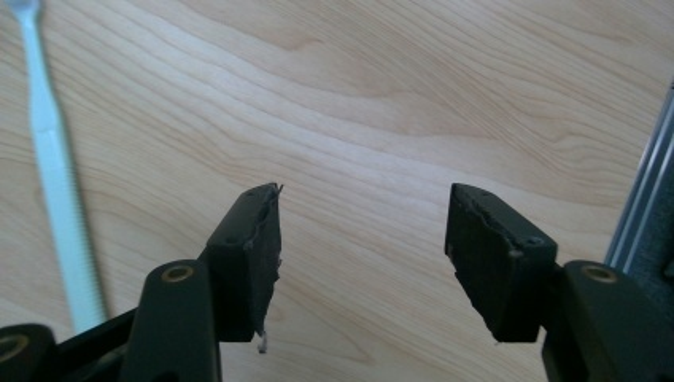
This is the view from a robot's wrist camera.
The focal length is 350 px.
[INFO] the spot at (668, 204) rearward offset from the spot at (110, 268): 47 millimetres.
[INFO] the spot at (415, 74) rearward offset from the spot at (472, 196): 91 millimetres.
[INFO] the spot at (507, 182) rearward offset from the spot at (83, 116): 28 millimetres.
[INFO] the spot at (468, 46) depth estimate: 189 millimetres.
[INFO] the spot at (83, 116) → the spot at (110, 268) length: 71 millimetres.
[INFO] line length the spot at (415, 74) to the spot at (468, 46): 35 millimetres.
